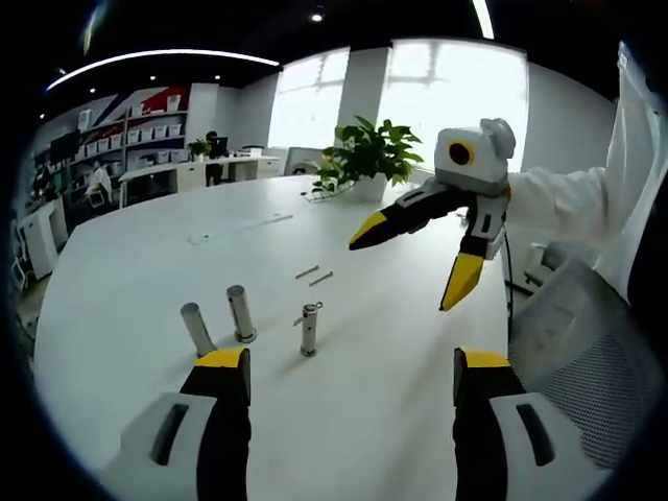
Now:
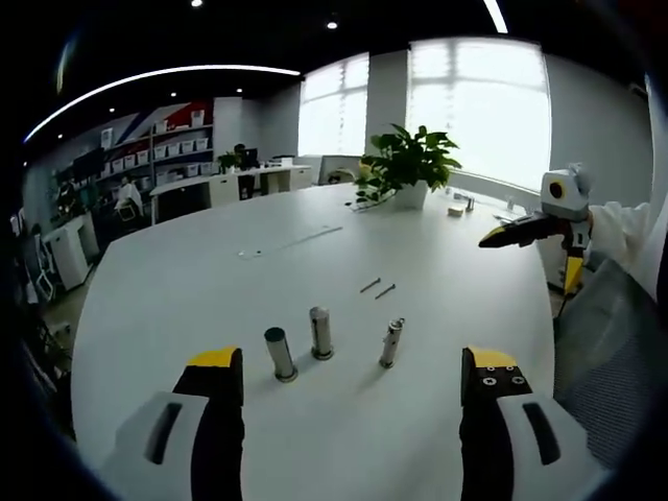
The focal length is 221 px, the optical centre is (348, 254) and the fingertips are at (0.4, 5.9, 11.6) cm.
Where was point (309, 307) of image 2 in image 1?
[228, 286]
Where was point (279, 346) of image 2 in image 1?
[196, 322]
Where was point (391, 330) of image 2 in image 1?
[305, 314]
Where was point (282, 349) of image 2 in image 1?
[198, 326]
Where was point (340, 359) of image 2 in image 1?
[262, 343]
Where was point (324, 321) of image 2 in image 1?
[240, 301]
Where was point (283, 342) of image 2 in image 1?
[198, 319]
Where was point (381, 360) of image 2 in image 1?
[302, 348]
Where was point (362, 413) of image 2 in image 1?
[277, 401]
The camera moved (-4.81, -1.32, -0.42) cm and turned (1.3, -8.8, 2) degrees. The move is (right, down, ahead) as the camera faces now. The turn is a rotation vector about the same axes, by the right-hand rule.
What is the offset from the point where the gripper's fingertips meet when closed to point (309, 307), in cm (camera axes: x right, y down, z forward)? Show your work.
Match in image 1: (228, 286)
Lens distortion: too large to triangulate
Depth by eye ~ 31.5 cm
Right of the camera ~ -5.7 cm
Down from the camera ~ 7.7 cm
From the fingertips = (right, down, depth) - fingertips = (-5.7, 7.7, 31.5) - (0.4, 5.9, 11.6) = (-6.1, 1.8, 19.9) cm
Between the fingers? no
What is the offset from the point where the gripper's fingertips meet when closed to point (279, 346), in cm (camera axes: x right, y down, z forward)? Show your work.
Match in image 1: (196, 322)
Lens distortion: too large to triangulate
Depth by eye ~ 17.7 cm
Right of the camera ~ -6.0 cm
Down from the camera ~ 8.1 cm
From the fingertips = (right, down, depth) - fingertips = (-6.0, 8.1, 17.7) - (0.4, 5.9, 11.6) = (-6.4, 2.2, 6.1) cm
Between the fingers? no
